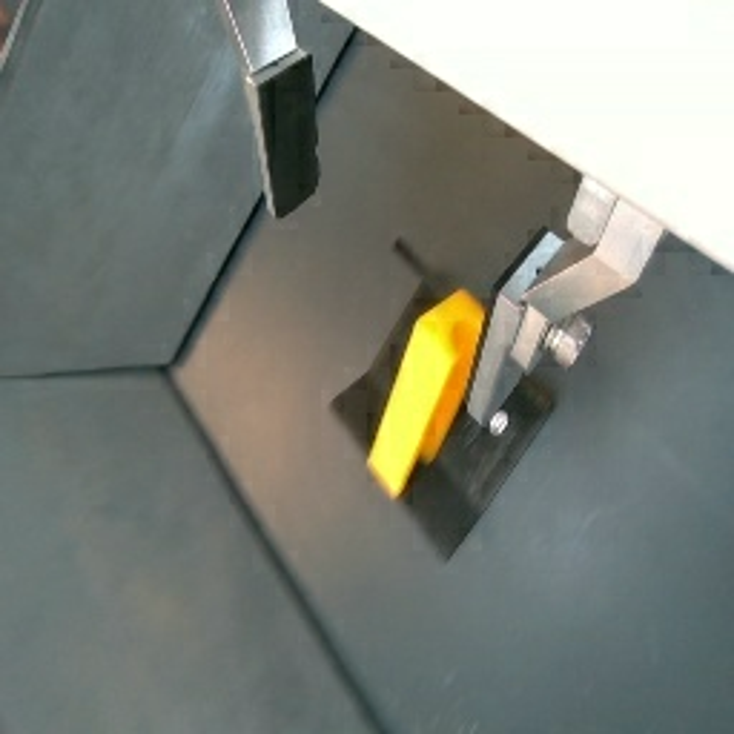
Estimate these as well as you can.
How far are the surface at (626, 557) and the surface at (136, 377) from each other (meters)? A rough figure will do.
0.44 m.
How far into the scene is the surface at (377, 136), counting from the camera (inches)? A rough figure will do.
15 in.
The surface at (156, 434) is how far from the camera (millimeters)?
424 mm.
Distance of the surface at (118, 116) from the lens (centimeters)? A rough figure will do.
38 cm.
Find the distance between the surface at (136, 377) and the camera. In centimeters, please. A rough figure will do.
45 cm.
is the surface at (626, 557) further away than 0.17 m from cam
Yes.
